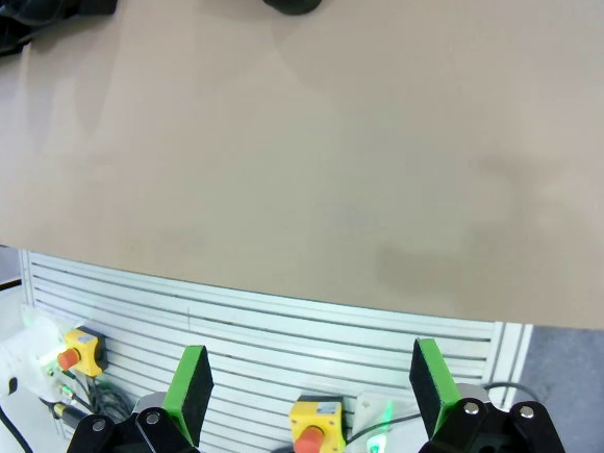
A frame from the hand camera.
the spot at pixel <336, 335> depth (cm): 53.4
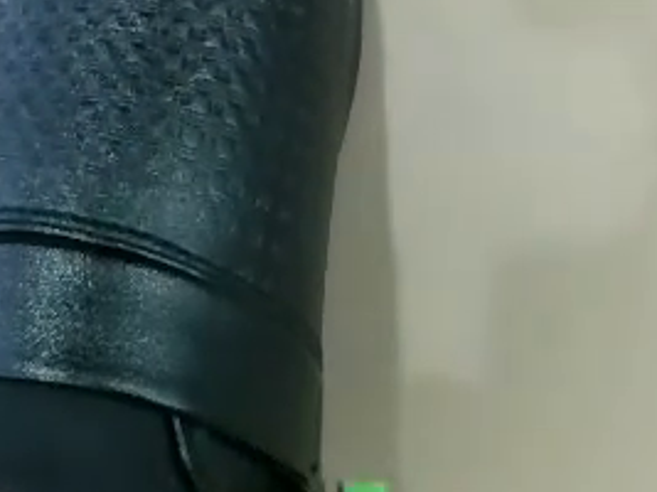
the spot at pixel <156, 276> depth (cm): 13.5
